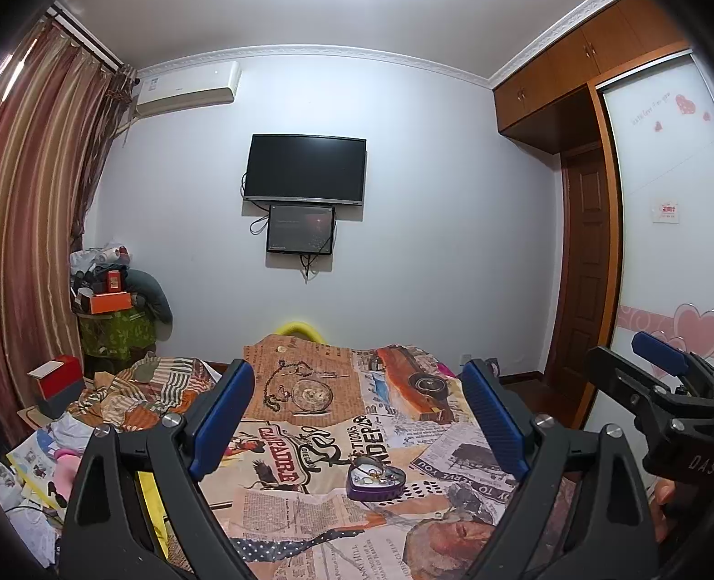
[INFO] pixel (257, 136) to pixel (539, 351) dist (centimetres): 276
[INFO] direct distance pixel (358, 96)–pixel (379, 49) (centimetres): 49
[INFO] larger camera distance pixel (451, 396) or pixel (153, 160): pixel (153, 160)
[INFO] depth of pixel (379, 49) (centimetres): 148
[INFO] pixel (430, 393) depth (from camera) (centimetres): 92
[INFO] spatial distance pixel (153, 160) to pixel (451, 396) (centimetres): 229
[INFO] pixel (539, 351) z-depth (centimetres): 204
